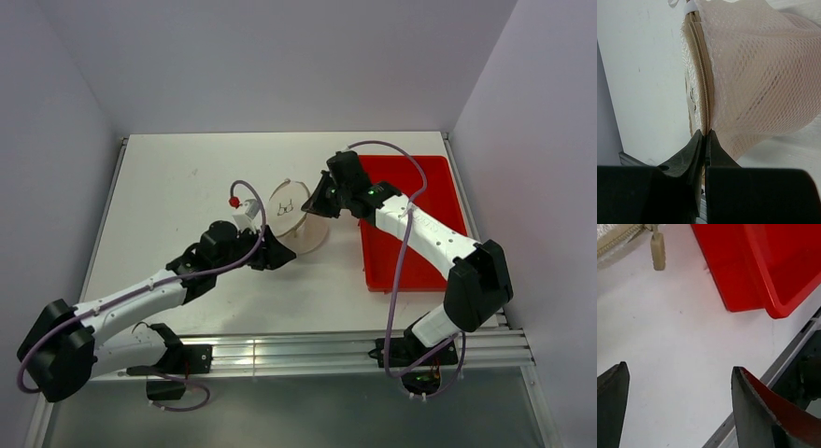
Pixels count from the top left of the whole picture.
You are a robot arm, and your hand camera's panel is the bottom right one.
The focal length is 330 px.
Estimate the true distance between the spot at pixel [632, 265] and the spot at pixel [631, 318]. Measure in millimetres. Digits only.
52
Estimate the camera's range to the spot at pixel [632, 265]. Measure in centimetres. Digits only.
30.8
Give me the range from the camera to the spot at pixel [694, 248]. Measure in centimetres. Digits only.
37.2
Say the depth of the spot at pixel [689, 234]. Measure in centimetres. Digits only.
36.9
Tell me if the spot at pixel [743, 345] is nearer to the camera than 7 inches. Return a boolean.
False
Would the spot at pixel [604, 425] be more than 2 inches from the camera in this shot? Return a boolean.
True
